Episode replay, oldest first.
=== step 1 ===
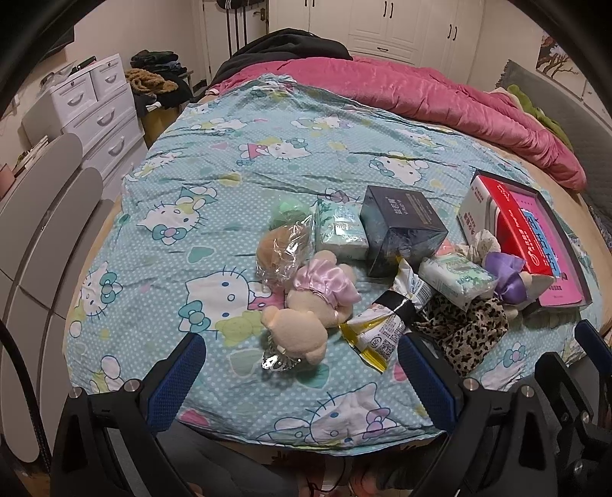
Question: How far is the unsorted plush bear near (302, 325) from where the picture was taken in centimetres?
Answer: 18

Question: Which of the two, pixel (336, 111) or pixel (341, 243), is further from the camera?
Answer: pixel (336, 111)

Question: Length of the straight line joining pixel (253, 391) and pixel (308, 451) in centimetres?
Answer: 9

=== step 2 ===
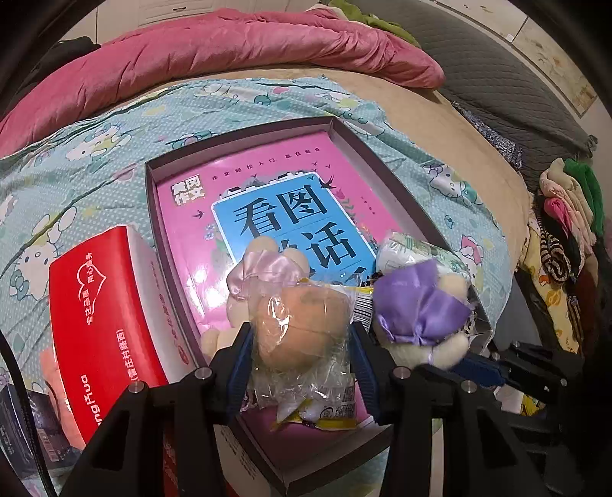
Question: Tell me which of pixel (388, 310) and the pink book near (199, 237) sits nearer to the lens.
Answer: pixel (388, 310)

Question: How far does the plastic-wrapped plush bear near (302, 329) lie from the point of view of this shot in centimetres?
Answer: 9

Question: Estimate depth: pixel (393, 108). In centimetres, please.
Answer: 45

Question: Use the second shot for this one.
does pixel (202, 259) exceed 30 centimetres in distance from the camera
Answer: no

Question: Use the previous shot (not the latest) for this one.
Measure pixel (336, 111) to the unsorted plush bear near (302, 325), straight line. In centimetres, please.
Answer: 49

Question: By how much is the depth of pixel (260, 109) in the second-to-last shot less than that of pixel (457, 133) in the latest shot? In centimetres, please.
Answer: 9

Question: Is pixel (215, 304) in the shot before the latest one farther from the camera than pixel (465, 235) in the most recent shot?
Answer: no

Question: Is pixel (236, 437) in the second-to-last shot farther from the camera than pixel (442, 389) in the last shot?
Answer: yes

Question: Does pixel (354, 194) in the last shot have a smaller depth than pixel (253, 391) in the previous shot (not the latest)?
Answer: no

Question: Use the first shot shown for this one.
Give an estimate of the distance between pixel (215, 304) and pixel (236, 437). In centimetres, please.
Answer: 13

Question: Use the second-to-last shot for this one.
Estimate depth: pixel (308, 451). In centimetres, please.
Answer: 18

